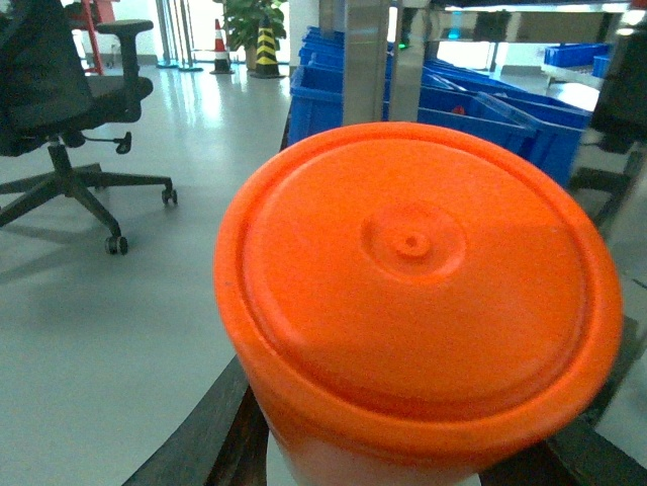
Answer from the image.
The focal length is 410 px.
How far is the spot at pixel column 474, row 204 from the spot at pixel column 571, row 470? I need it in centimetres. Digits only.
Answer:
4.5
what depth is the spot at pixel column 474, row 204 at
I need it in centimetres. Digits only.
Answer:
6.1
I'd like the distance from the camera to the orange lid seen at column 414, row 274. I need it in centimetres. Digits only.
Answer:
6.0
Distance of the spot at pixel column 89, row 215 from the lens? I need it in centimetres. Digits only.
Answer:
142.7
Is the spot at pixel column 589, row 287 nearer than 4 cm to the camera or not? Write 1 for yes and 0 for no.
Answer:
0
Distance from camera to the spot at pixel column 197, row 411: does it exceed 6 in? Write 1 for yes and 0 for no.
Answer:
0
